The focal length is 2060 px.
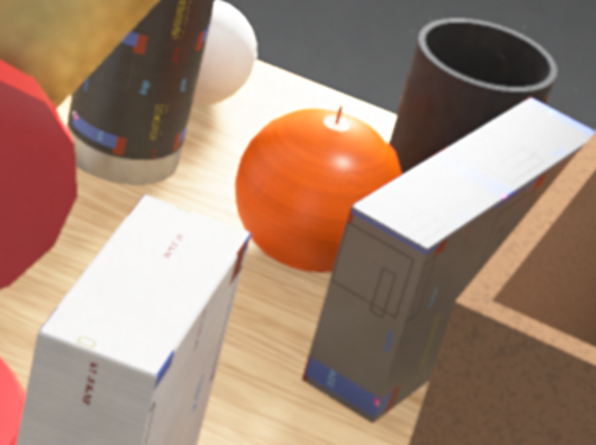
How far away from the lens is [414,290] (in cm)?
87.8

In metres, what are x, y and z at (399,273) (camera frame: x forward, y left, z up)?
(0.879, -0.043, -0.022)

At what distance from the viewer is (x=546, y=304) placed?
723 mm

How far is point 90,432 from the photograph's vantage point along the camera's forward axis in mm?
646

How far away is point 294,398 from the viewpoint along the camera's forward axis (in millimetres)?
920

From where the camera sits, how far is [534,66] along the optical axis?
1.058 m

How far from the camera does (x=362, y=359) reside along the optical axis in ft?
2.976

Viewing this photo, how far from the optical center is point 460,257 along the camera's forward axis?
0.905 m

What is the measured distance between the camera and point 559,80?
8.940ft

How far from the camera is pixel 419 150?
1036 mm
